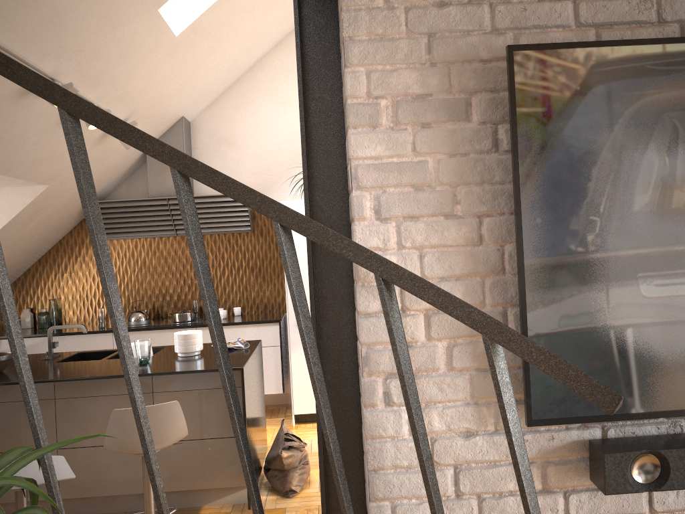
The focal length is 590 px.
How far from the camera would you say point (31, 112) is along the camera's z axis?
3707 mm

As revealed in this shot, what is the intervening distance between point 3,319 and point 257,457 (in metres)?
2.89

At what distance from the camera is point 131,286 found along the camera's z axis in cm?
601

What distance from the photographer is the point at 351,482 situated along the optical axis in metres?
1.51

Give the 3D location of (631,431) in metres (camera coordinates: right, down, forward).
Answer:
(0.67, 0.46, 1.38)

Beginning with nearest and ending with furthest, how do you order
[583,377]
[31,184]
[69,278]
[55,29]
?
1. [583,377]
2. [55,29]
3. [31,184]
4. [69,278]

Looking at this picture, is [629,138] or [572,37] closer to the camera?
[629,138]

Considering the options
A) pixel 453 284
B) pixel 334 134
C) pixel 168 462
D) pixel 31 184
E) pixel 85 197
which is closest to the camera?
pixel 85 197

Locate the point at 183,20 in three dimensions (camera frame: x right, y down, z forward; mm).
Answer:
(-1164, -1548, 4342)

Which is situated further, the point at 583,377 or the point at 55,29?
the point at 55,29

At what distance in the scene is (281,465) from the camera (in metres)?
3.80

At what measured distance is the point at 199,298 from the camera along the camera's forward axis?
6030 millimetres

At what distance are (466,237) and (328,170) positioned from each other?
0.40 meters

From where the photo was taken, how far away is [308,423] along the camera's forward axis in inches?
209

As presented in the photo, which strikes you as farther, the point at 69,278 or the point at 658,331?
the point at 69,278

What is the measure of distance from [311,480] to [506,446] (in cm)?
296

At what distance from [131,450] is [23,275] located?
12.7ft

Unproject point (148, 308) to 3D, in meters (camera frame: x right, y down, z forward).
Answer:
(-1.97, 0.78, 6.01)

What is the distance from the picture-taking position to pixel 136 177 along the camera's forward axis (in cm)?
604

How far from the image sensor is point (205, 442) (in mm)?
3691

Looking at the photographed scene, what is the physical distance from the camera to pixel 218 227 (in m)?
5.98

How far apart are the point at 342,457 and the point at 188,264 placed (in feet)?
15.7

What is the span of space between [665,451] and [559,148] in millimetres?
695
